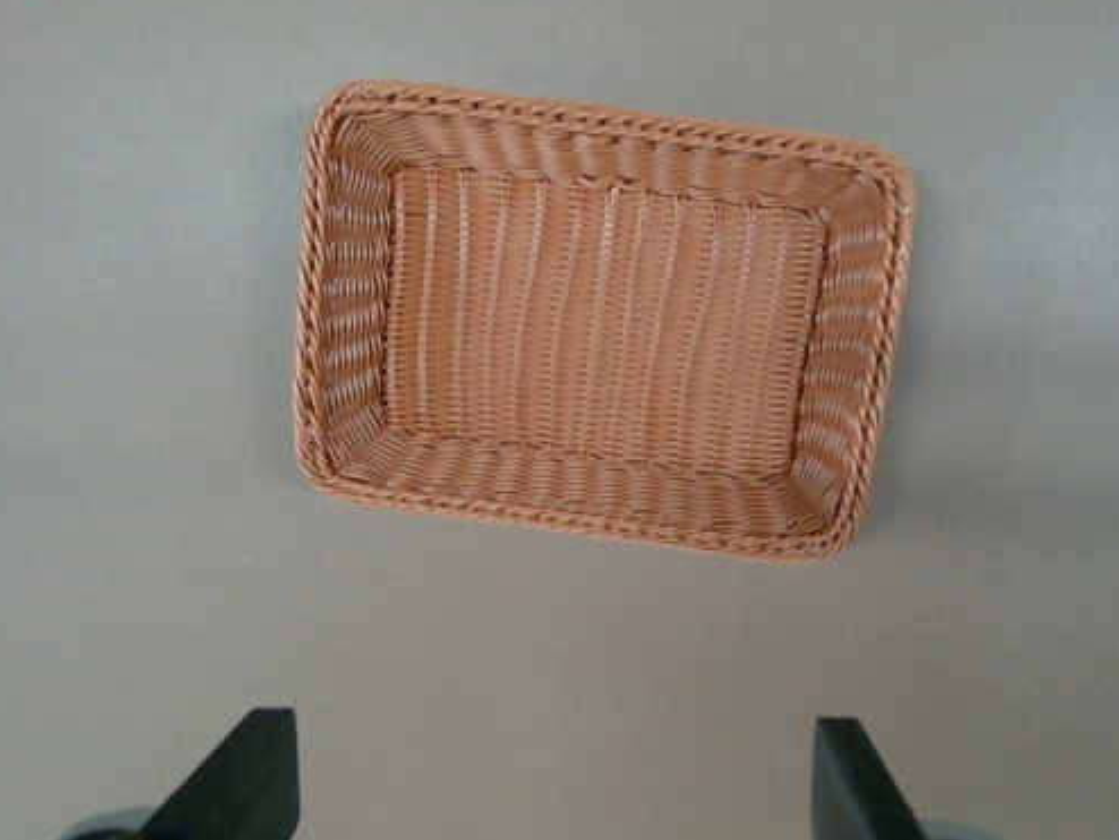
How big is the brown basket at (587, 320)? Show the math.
True size ≈ 34.2 cm
Edge pixels: (302, 281), (888, 360)
Apparent size = √((888 - 302)² + (360 - 281)²) = 591 px
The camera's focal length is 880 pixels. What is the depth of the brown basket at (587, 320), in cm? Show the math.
Depth = focal length · true size / apparent size = 880 · 34.2 / 591 = 50.9 cm
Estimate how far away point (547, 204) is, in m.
0.551
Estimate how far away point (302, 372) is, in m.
0.520
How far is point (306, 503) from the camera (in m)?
0.601
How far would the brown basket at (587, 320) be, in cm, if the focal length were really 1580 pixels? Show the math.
Depth = focal length · true size / apparent size = 1580 · 34.2 / 591 = 91.4 cm
